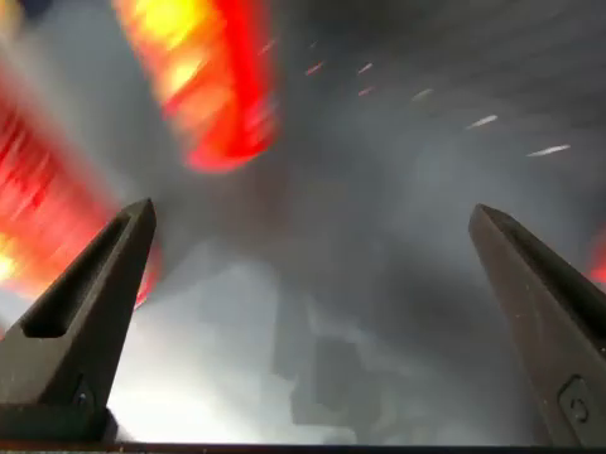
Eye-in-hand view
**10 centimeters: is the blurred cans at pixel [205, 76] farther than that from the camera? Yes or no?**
Yes

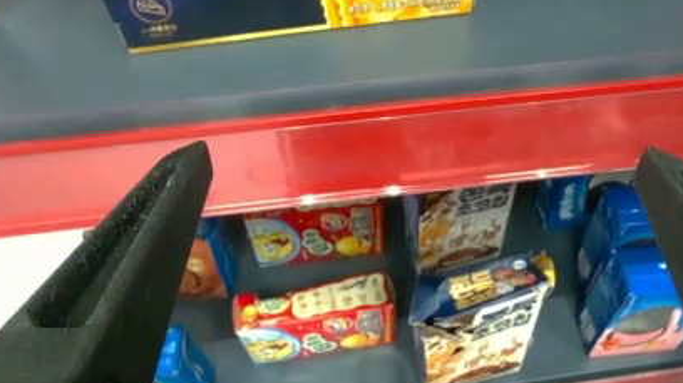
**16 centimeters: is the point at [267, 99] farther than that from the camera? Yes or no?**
Yes

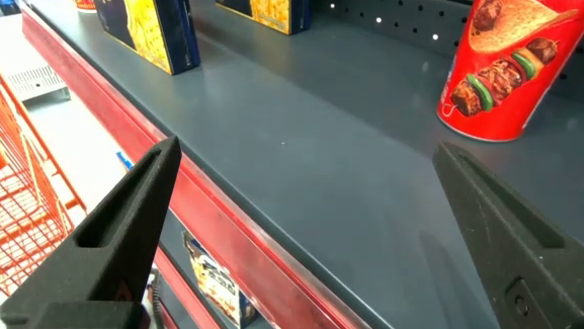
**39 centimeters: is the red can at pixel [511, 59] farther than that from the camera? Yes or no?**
No

